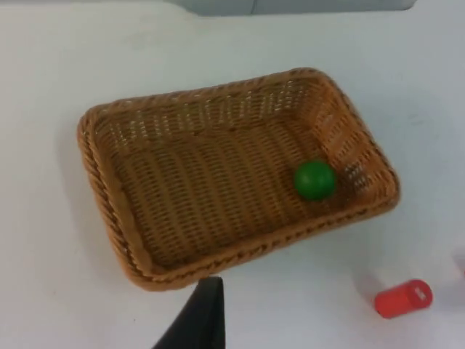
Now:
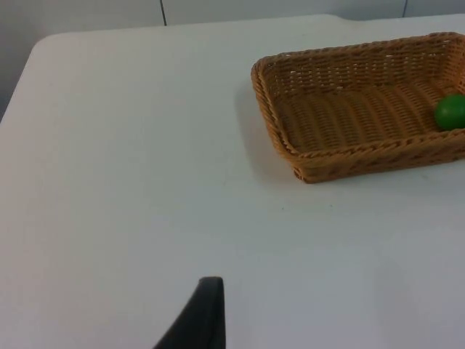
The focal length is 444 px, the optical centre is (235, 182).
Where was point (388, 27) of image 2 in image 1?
[238, 34]
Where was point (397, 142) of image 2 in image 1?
[263, 245]
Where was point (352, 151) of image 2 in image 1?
[216, 263]
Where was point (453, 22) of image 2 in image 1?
[305, 29]
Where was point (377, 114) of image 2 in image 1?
[235, 172]
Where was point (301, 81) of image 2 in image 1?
[144, 131]
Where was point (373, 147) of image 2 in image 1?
[239, 255]
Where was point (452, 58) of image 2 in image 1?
[309, 97]
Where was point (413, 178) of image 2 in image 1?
[275, 258]
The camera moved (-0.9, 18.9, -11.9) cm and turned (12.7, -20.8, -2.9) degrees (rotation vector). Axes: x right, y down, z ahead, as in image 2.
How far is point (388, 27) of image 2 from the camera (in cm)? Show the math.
Same point in image 1: (238, 34)
Lens distortion: small
Without the rotation = (238, 34) rotated by (-12.7, 20.8, 2.9) degrees = (409, 136)
Shift in y = 136 - 27 = 109 px
Pixels from centre = 136 - 182 = -46 px
Depth = (focal length × move down - pixels from centre × move ahead) / shift = (444 × 18.9 - (-46) × (-11.9)) / 109 = (8391.6 - 547.4) / 109 = 7844.2 / 109 = 72.0 cm
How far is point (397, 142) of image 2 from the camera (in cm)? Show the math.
Same point in image 1: (263, 245)
Lens distortion: small
Without the rotation = (263, 245) rotated by (-12.7, 20.8, 2.9) degrees = (438, 370)
Shift in y = 370 - 142 = 228 px
Pixels from centre = 370 - 182 = 188 px
Depth = (focal length × move down - pixels from centre × move ahead) / shift = (444 × 18.9 - 188 × (-11.9)) / 228 = (8391.6 - (-2237.2)) / 228 = 10628.8 / 228 = 46.6 cm
